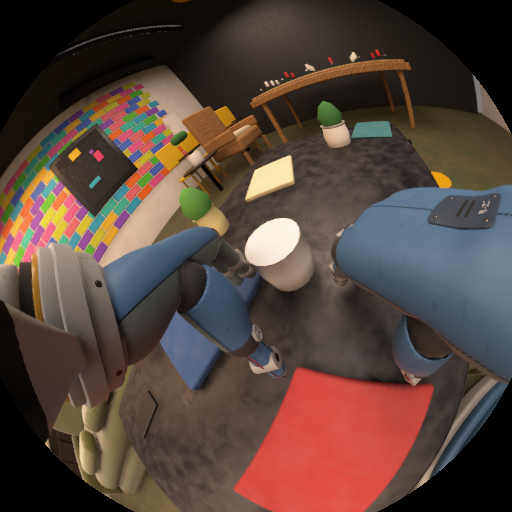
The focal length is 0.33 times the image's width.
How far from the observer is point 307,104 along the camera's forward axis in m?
2.568

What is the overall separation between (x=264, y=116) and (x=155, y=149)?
2.664 metres

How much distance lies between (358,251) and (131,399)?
2.524ft

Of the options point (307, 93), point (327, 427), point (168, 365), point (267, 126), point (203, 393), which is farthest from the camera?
point (267, 126)

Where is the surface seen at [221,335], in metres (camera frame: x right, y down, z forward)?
(-0.027, 0.061, 0.120)

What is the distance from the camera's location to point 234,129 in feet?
7.970

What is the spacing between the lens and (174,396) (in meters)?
0.291

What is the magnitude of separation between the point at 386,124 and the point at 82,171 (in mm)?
3901

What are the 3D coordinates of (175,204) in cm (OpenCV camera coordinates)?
(-172.7, -110.5, 326.9)

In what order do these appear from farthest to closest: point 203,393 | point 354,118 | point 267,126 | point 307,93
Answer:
point 267,126 > point 307,93 > point 354,118 > point 203,393

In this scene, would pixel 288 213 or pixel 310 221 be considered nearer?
pixel 310 221

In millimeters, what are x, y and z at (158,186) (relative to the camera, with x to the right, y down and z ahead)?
(-2002, -1427, 2909)

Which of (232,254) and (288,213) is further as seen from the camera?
(288,213)

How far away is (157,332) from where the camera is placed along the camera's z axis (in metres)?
0.074

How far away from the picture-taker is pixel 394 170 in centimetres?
34.1

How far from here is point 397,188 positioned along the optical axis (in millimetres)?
308

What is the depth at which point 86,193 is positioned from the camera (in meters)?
1.736

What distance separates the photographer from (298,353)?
0.804ft

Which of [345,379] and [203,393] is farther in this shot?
[203,393]

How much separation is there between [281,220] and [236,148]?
230.5 centimetres

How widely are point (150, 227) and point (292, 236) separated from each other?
3.417 metres

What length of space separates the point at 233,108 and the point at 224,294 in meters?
4.944

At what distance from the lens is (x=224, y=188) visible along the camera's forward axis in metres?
2.376
